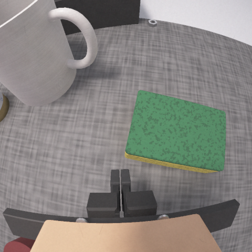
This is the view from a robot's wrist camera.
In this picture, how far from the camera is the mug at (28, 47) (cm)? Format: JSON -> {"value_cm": 10.3}
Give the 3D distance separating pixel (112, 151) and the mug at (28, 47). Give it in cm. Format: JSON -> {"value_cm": 12.4}
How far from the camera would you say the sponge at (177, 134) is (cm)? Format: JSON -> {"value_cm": 13.7}
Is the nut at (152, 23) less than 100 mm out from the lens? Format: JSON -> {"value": false}
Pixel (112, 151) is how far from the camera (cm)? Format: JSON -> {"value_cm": 16.5}
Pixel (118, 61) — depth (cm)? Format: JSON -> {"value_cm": 20.2}
